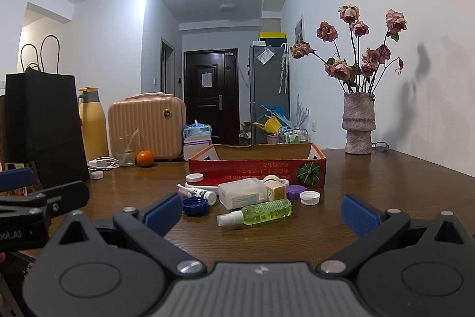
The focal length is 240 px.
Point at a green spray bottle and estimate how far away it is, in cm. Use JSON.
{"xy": [258, 212], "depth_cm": 38.4}
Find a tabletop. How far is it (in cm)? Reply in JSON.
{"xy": [377, 190], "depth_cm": 51.6}
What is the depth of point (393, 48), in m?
0.897
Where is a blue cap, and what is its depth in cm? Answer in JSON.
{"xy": [195, 205], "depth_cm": 42.3}
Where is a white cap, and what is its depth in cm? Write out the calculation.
Pixel: (310, 198)
Edges: (299, 198), (320, 198)
Apparent span = 320 − 299 = 21 px
True span ≈ 4.0 cm
Depth = focal length × true span ÷ apparent span = 240 × 4.0 ÷ 21 = 45.7 cm
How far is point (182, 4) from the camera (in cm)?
351.3
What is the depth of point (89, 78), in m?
2.636
